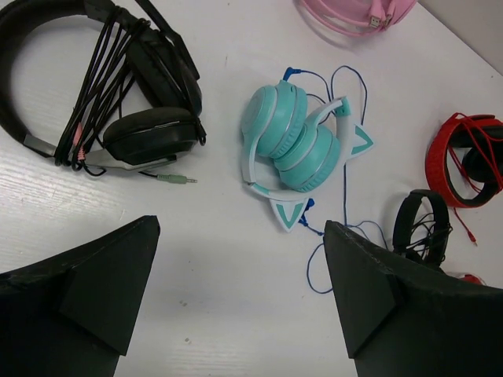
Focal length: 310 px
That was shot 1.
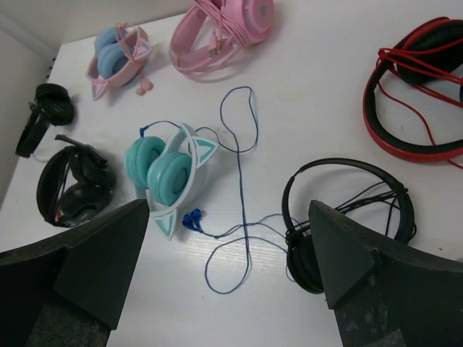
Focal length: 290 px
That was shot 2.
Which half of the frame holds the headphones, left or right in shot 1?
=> left
